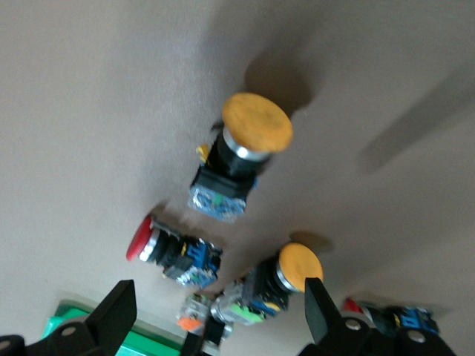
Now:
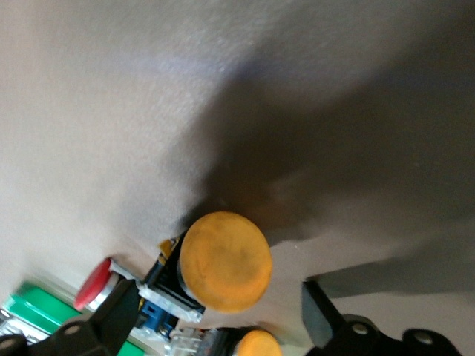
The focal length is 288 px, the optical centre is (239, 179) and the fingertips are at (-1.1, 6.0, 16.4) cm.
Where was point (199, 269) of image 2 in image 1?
[239, 118]
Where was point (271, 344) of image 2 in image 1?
[308, 252]
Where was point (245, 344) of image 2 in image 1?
[283, 254]
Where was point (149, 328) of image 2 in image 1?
[198, 268]
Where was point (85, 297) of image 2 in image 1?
[134, 251]
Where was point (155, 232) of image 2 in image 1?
[190, 155]
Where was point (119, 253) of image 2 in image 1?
[158, 203]
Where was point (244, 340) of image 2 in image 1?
[281, 252]
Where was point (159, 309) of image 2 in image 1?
[202, 247]
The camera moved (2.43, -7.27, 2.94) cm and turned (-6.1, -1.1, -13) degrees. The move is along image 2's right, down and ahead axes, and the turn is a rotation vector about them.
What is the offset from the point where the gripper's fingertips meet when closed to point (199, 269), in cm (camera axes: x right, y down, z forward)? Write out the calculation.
In image 1: (239, 118)
Lens distortion: small
Without the rotation = (239, 118) rotated by (6.1, 1.1, 13) degrees = (262, 88)
Disparity in y = 88 - 269 = -181 px
Pixels from centre = 88 - 179 = -91 px
Depth = (focal length * move down - pixels from centre * move ahead) / disparity = (288 * (-7.27) - (-91) * 2.94) / (-181) = (-2093.76 - (-267.54)) / (-181) = -1826.22 / (-181) = 10.1 cm
Right of the camera = (x - centre x) * depth / focal length = (199 - 239) * 10.1 / 288 = -1.4 cm
Down from the camera = (y - centre y) * depth / focal length = (269 - 179) * 10.1 / 288 = 3.2 cm
Offset = (right, down, depth) - fingertips = (-1.4, 3.2, 10.1) - (-1.1, 6.0, 16.4) = (-0.3, -2.8, -6.3) cm
Between the fingers? no
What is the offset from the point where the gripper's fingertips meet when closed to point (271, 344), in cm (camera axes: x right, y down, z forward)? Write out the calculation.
In image 1: (308, 252)
Lens distortion: small
Without the rotation = (308, 252) rotated by (6.1, 1.1, 13) degrees = (298, 234)
Disparity in y = 234 - 344 = -110 px
Pixels from centre = 234 - 179 = 55 px
Depth = (focal length * move down - pixels from centre * move ahead) / disparity = (288 * (-7.27) - 55 * 2.94) / (-110) = (-2093.76 - 161.7) / (-110) = -2255.46 / (-110) = 20.5 cm
Right of the camera: about 2.3 cm
Down from the camera: about 11.9 cm
Offset = (right, down, depth) - fingertips = (2.3, 11.9, 20.5) - (-1.1, 6.0, 16.4) = (3.4, 5.9, 4.1) cm
Between the fingers? no
